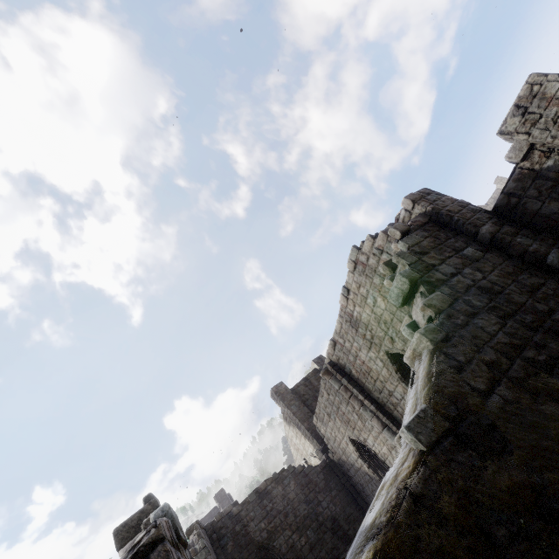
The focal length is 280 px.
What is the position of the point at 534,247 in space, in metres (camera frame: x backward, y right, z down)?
(-6.43, 5.86, -0.73)

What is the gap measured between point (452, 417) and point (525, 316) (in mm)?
2938

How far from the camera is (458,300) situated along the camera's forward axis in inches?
216

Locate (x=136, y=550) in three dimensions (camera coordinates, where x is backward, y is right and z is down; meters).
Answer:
(-2.29, -1.17, 2.22)

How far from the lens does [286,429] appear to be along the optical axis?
85.5 feet

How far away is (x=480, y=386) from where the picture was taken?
4039mm

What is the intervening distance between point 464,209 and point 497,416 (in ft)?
19.9

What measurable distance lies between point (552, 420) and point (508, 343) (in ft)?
4.30

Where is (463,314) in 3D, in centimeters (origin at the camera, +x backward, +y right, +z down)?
(-520, 342, 66)

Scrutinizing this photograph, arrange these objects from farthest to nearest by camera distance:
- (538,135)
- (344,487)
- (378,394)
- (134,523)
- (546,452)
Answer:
(344,487) > (378,394) > (538,135) > (134,523) > (546,452)

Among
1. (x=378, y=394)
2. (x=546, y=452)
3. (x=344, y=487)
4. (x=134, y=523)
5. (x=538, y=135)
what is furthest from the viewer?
(x=344, y=487)

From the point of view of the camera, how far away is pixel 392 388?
1223 centimetres

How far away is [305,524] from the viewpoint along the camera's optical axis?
17.8 m

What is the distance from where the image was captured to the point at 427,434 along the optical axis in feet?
11.5

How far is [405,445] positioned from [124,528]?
502cm

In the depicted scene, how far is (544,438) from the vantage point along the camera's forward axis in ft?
11.5

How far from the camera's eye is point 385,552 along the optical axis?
2.65 m

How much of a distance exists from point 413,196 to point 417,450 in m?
7.09

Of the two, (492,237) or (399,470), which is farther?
(492,237)

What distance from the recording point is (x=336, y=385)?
14656 mm

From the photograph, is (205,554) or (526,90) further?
(205,554)

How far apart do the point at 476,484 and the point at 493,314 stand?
3.25m

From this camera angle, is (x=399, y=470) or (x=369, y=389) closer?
(x=399, y=470)
